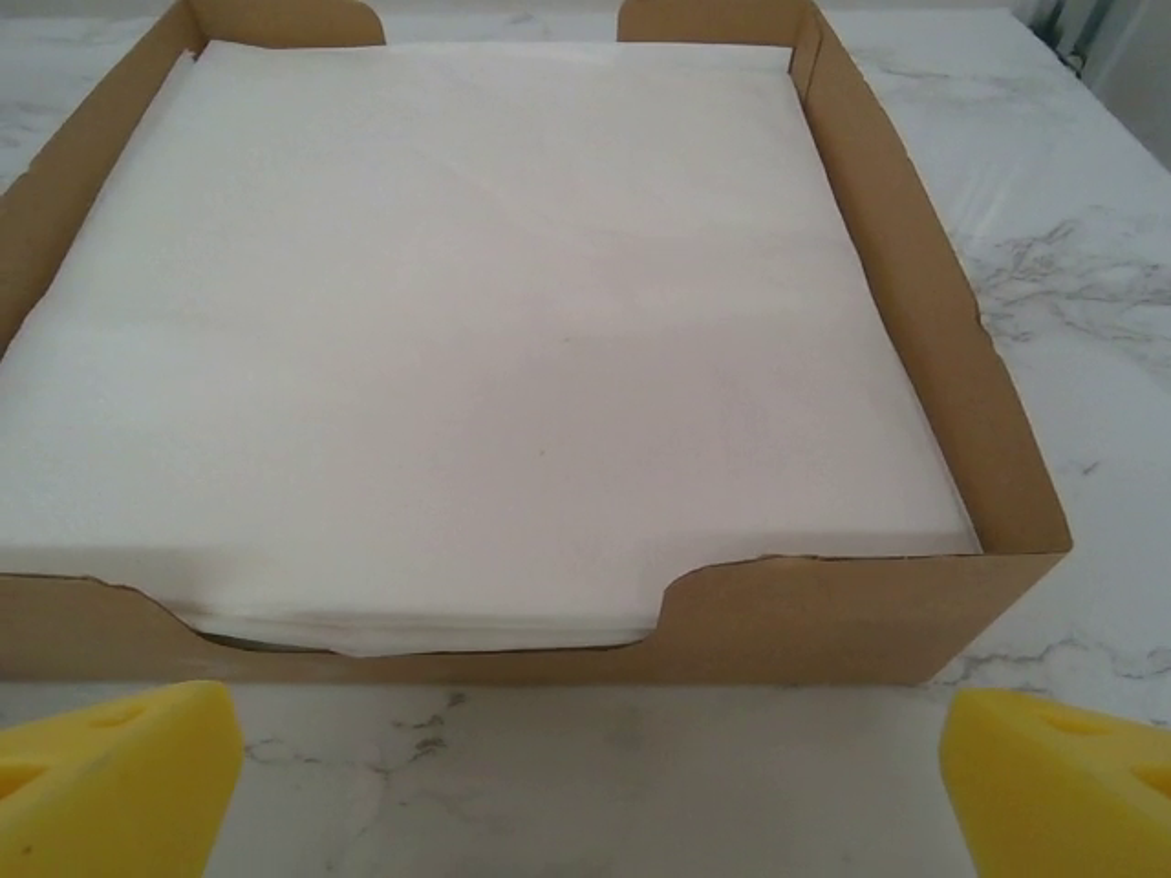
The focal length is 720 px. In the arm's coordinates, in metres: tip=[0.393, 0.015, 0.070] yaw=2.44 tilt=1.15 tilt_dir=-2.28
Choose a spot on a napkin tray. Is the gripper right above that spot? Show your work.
Napkin tray: at (824, 631)
Spot straight below the gripper: (587, 825)
Gap right in the picture ≈ 0.042 m
Gap up in the picture ≈ 0.025 m
Picture right, in the arm's axes = (cos(yaw), sin(yaw)) = (cos(2.44), sin(2.44)) = (-0.764, 0.645)
Picture up, in the arm's axes = (-sin(yaw), cos(yaw)) = (-0.645, -0.764)
Move = gap right × picture right + gap up × picture up = 0.042 × (-0.764, 0.645) + 0.025 × (-0.645, -0.764) = (-0.048, 0.008) m
New position = tip + move = (0.393, 0.015) + (-0.048, 0.008) = (0.345, 0.023) m
Distance to move = √((-0.048)² + 0.008²) = 0.049 m
Lined up (within 0.02 m)? 0.049 ≥ 0.02, so no
